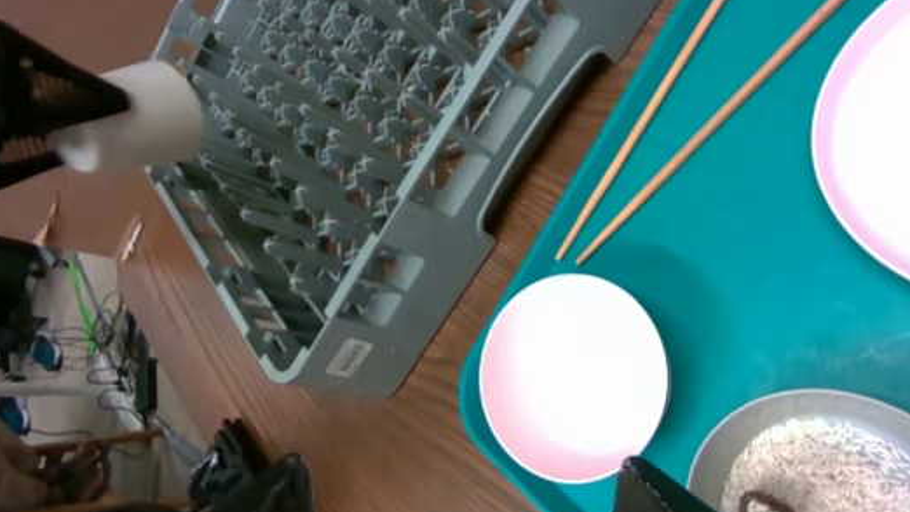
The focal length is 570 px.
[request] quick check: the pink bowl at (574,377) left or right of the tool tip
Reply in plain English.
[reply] My answer: right.
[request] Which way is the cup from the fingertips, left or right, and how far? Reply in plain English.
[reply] Something like 22.8cm left.
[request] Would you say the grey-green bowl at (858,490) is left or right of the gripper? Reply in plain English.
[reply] Right, that's it.
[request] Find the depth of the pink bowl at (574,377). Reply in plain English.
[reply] The pink bowl at (574,377) sits about 37.1cm away.
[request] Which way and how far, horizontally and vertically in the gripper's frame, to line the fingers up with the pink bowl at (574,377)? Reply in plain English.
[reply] You'd move 7.3cm right and 14.2cm down.
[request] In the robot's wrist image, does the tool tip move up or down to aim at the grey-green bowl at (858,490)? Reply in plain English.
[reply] Down, in the image.
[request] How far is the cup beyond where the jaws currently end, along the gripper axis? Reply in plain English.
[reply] Roughly 32.8cm.
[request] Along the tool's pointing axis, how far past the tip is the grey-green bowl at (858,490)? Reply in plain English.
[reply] 13.1cm in the pointing direction.
